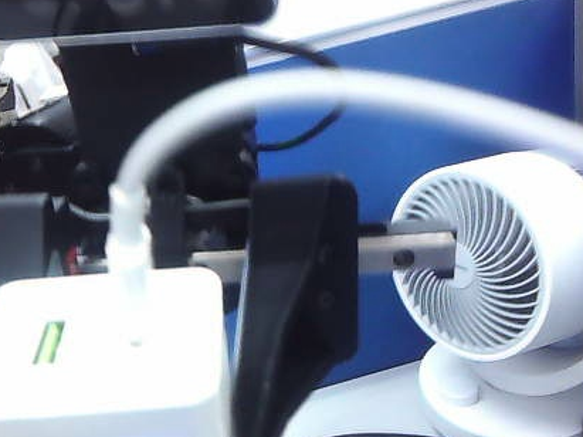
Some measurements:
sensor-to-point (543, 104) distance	77.7 cm
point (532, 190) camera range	60.1 cm
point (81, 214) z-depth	18.7 cm
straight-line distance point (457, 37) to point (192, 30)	61.5 cm
